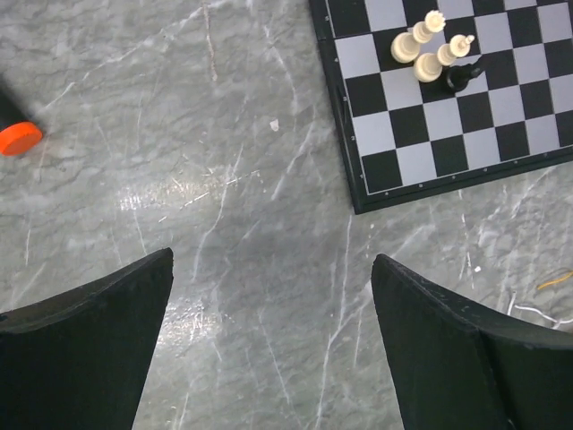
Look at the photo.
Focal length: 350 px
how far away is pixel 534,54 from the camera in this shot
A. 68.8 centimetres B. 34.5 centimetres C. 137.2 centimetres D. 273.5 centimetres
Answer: B.
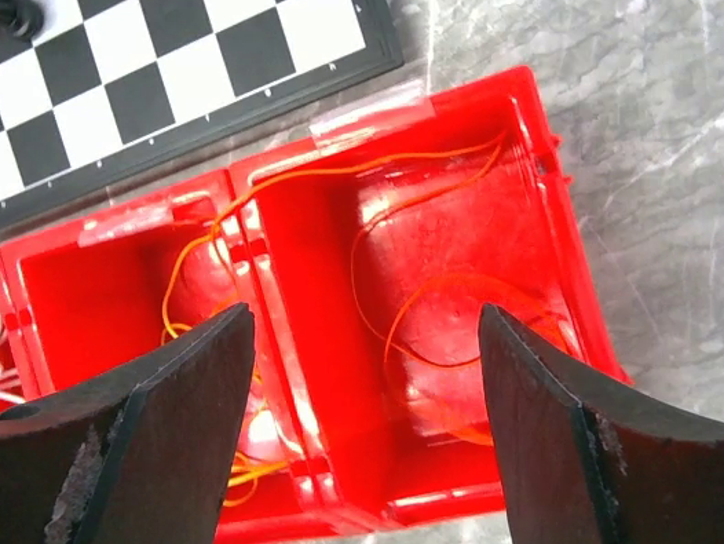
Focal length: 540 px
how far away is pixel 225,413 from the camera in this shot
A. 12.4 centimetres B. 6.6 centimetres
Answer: A.
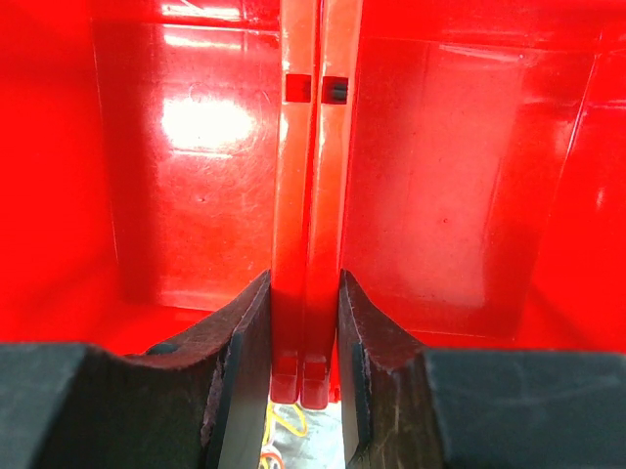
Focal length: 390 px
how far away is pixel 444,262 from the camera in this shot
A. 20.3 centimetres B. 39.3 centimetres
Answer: A.
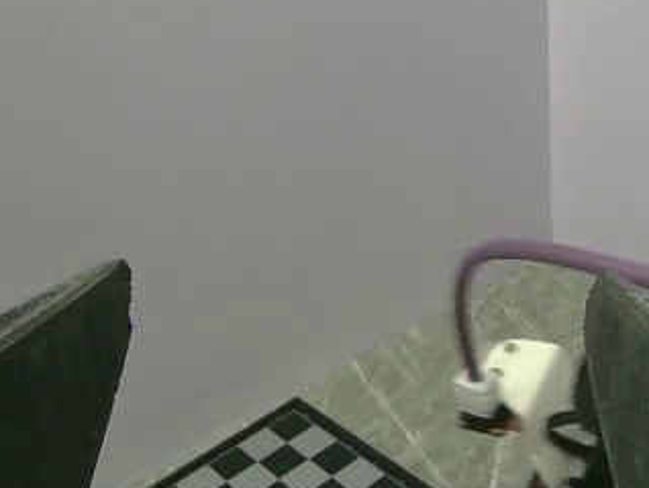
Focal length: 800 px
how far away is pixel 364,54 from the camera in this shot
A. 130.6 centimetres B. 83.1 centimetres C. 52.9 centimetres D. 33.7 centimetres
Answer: B.
